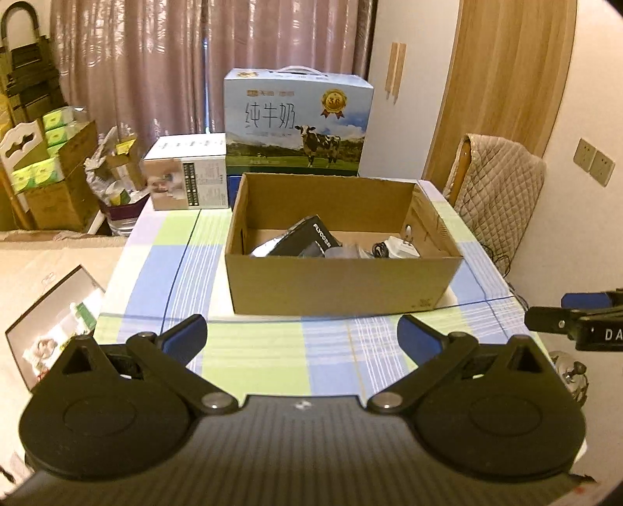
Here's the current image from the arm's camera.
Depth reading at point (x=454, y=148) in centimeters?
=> Point (x=454, y=148) appears at a camera distance of 74.0 cm.
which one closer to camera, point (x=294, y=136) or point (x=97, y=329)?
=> Comparing point (x=294, y=136) with point (x=97, y=329), the nearer to the camera is point (x=97, y=329).
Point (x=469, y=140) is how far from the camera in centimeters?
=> Relative to the camera, point (x=469, y=140) sits at a depth of 68.5 cm.
